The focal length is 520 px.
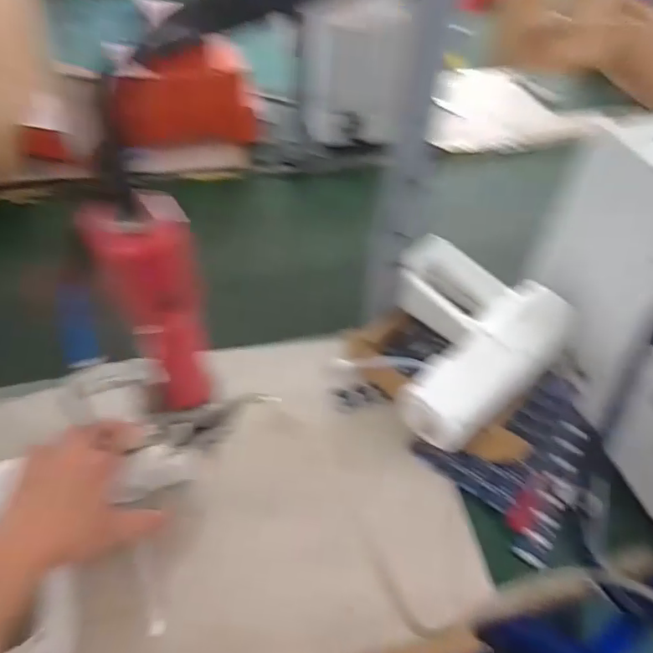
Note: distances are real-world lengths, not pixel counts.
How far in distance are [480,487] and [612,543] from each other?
0.441 feet

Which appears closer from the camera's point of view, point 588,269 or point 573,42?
point 588,269

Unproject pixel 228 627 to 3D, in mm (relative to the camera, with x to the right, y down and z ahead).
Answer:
(-83, 255, 437)

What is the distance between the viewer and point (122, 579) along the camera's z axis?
1.420 ft

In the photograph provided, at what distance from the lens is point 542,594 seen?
454 millimetres

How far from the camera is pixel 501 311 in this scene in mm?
573

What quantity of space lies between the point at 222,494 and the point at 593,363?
15.73 inches

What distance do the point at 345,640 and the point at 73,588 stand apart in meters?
0.23

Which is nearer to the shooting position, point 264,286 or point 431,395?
point 431,395

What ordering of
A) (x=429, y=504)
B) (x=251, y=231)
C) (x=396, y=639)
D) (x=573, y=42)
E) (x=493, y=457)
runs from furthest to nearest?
1. (x=573, y=42)
2. (x=251, y=231)
3. (x=493, y=457)
4. (x=429, y=504)
5. (x=396, y=639)

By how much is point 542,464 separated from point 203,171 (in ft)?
2.24

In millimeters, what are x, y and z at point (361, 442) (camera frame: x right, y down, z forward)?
(34, 114, 509)

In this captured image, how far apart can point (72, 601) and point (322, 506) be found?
22.0cm

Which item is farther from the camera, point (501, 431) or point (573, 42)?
point (573, 42)

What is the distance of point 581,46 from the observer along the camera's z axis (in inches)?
48.61

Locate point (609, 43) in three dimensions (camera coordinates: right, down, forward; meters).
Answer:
(0.649, -0.649, 1.188)

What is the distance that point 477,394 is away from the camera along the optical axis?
0.48 metres

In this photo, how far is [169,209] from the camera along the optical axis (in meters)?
0.24

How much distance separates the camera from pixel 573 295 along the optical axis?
55.7 centimetres

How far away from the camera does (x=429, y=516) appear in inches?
19.06

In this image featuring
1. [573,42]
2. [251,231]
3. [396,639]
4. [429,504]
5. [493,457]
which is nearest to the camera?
[396,639]

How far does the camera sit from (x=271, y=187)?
35.55 inches

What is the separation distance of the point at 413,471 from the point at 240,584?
187 mm
